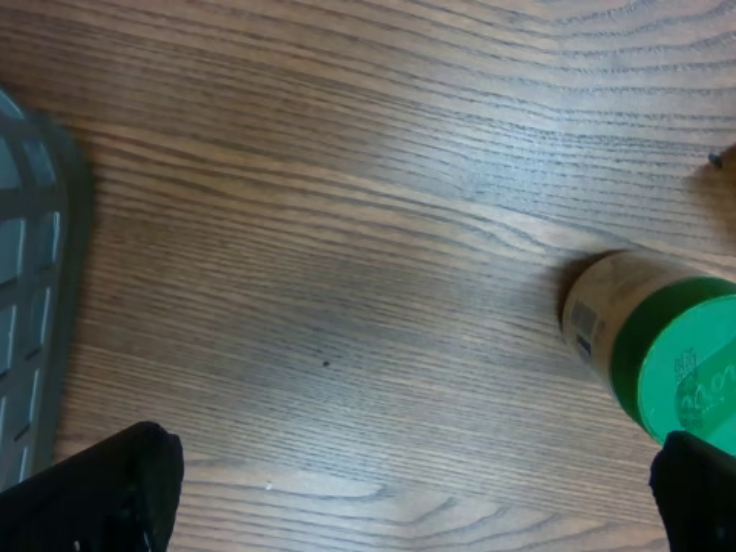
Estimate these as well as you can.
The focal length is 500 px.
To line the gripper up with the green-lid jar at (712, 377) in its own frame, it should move 108 mm to the right and 39 mm down.
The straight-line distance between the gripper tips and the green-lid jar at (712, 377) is 136 mm.
